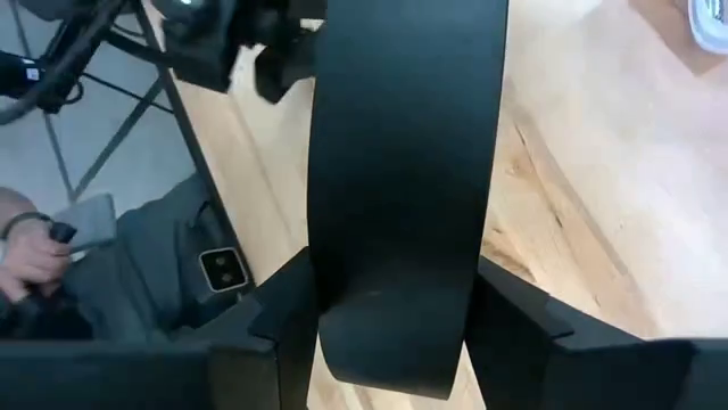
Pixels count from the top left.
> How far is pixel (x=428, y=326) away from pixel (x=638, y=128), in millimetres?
224 mm
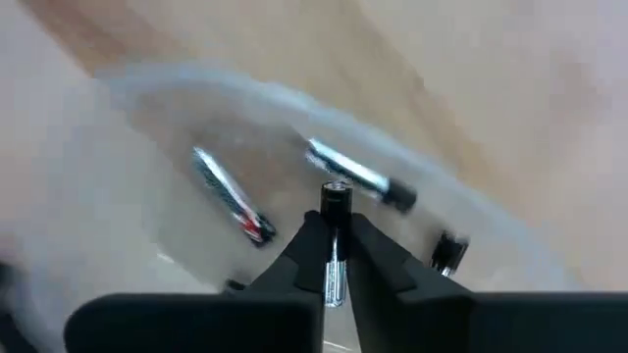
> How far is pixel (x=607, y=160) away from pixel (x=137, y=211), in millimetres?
185 mm
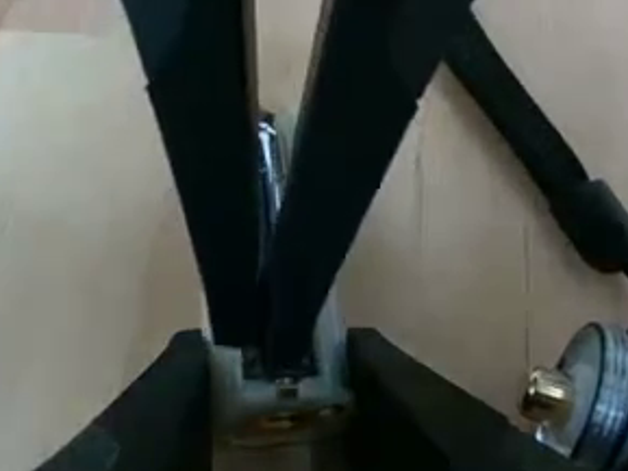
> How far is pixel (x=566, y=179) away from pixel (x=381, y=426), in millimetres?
68 mm
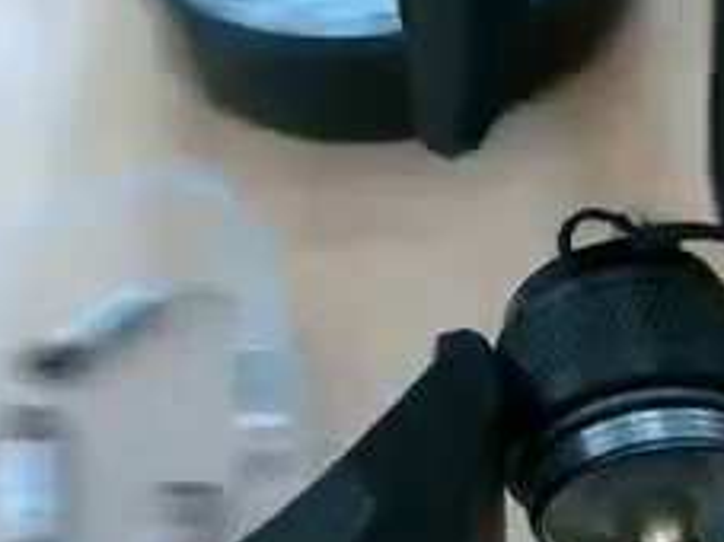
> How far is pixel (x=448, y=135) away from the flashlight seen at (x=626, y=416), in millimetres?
45 mm
